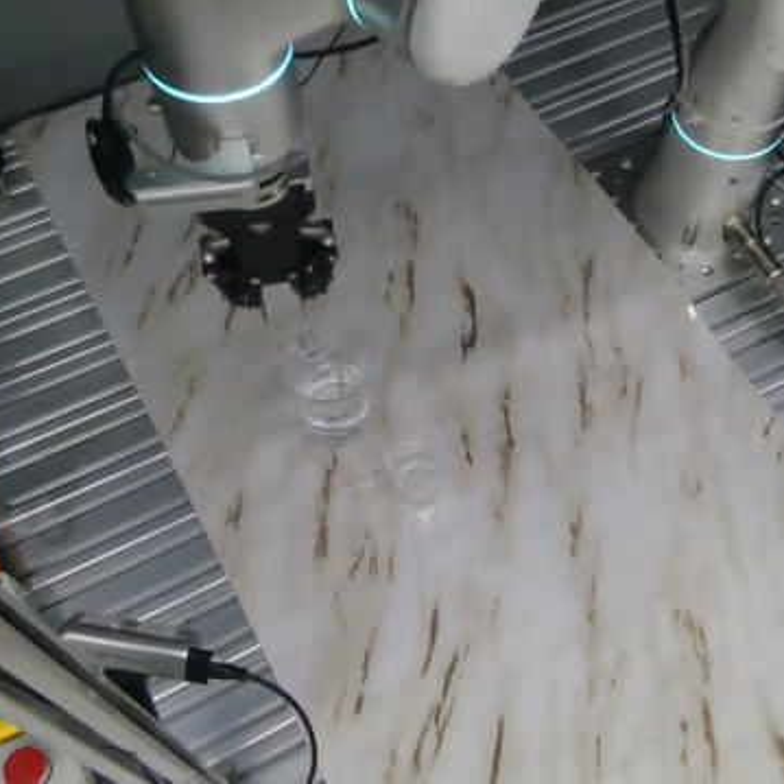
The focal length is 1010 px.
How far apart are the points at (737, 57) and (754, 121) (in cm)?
8.5
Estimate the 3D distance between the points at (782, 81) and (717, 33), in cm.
8.2
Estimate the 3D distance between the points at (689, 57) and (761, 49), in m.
0.104
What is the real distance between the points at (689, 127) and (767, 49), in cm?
14.6
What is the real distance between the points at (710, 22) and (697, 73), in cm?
5.2
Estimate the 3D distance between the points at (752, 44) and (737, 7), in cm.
3.8
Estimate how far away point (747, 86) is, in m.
0.991
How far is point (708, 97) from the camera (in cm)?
102.5
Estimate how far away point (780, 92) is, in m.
1.005
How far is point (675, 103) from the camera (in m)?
1.085
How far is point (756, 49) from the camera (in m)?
0.946
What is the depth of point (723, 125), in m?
1.043
